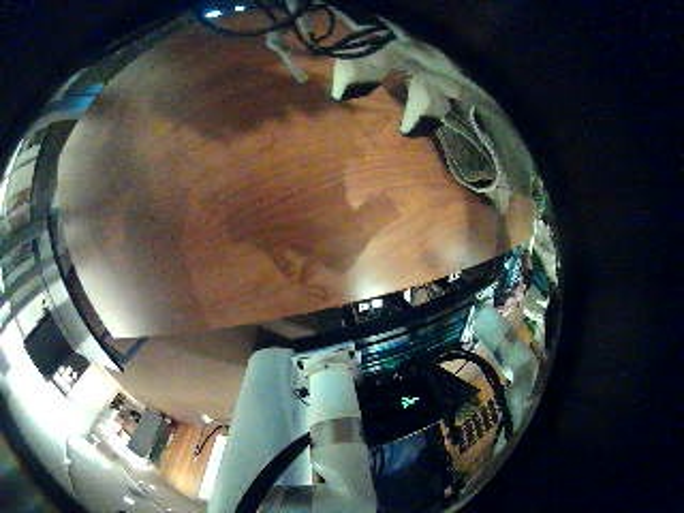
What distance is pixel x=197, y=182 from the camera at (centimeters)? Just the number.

14.0

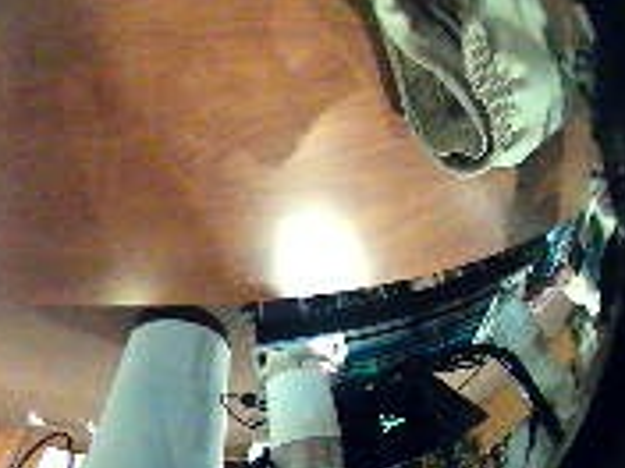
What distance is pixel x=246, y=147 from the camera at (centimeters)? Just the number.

18.1

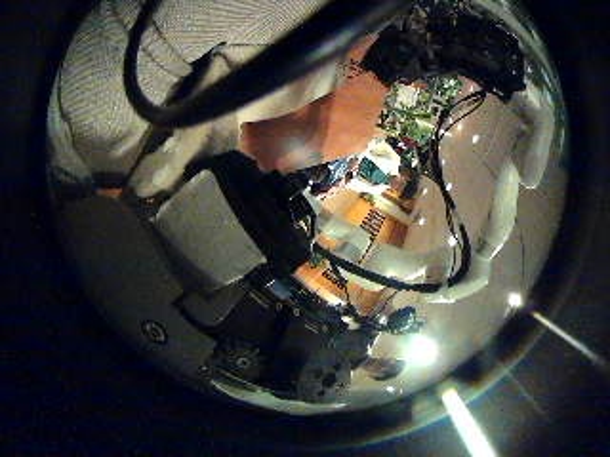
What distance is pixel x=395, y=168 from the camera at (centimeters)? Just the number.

117.1

